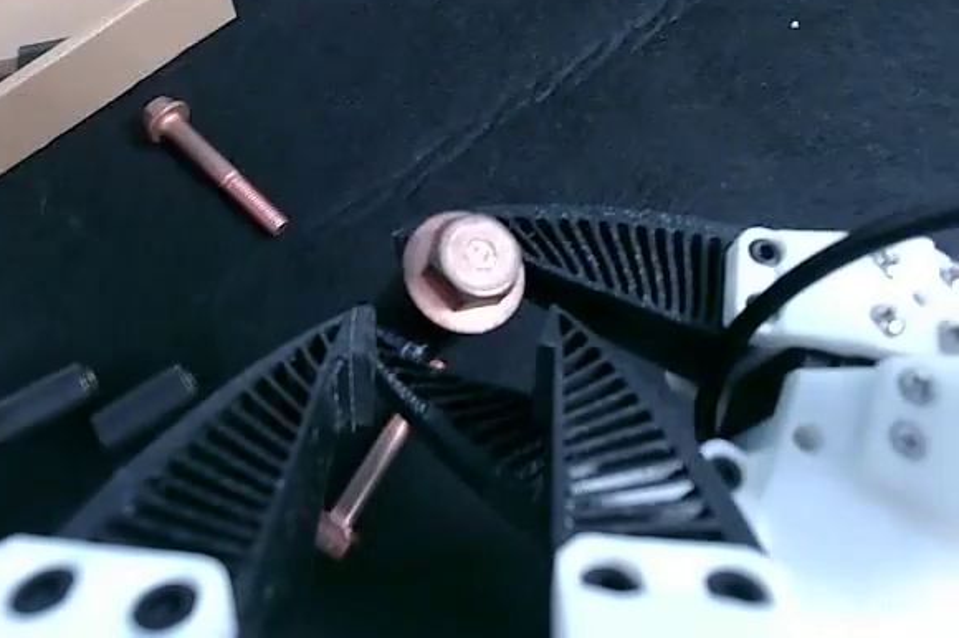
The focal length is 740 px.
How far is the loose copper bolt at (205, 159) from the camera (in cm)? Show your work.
Physical size ≈ 7.5 cm
Endpoints: (149, 103), (279, 233)
Apparent size = sqrt((279 - 149)^2 + (233 - 103)^2) = 184 px
Distance from the camera = focal length * physical size / apparent size = 740 * 7.5 / 184 = 30.2 cm
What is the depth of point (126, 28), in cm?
29.9
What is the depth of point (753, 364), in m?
0.131
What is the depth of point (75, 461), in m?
0.269
